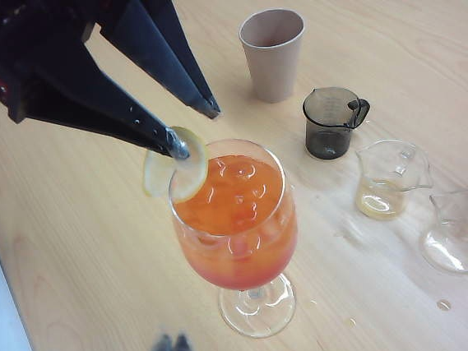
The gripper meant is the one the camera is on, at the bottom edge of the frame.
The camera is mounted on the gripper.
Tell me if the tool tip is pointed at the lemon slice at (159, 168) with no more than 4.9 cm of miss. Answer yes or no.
Yes.
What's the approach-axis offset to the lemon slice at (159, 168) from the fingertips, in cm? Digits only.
12.7
